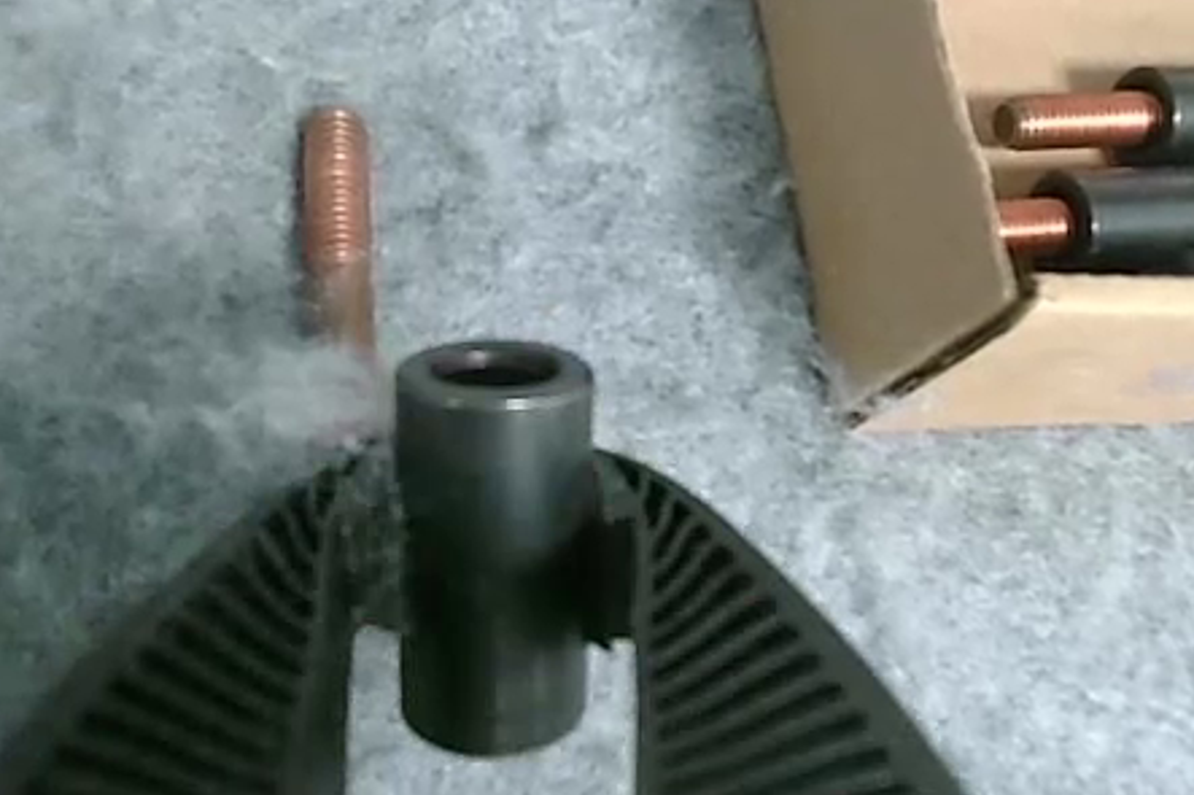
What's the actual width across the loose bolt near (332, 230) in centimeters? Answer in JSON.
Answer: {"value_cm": 1.1}
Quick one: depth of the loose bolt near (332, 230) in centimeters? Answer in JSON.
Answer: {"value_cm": 17.2}
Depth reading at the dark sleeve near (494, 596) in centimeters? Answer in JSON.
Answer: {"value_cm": 11.4}
